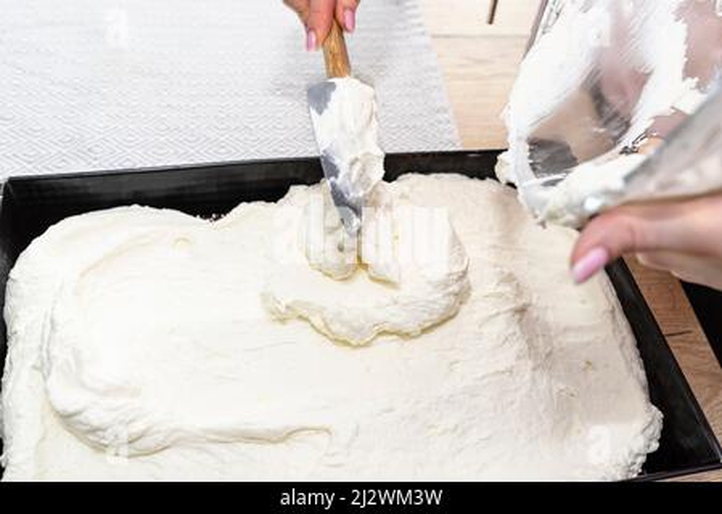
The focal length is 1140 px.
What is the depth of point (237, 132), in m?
0.889
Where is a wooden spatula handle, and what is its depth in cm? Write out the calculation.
Location: (336, 53)
Opposite edges: (335, 20), (338, 77)
Apparent size = √((338 - 335)² + (77 - 20)²) = 57 px
Actual size ≈ 3.8 cm
Depth = focal length · actual size / apparent size = 1140 · 3.8 / 57 = 76.0 cm
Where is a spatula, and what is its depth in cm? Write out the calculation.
Location: (346, 132)
Opposite edges: (333, 21), (357, 232)
Apparent size = √((357 - 333)² + (232 - 21)²) = 212 px
Actual size ≈ 13.2 cm
Depth = focal length · actual size / apparent size = 1140 · 13.2 / 212 = 71.0 cm
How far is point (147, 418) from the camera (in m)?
0.658
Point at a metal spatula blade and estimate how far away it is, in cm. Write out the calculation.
Location: (333, 134)
Opposite edges: (333, 23), (349, 233)
Apparent size = √((349 - 333)² + (233 - 23)²) = 211 px
Actual size ≈ 13.1 cm
Depth = focal length · actual size / apparent size = 1140 · 13.1 / 211 = 70.8 cm
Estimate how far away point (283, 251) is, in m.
0.721
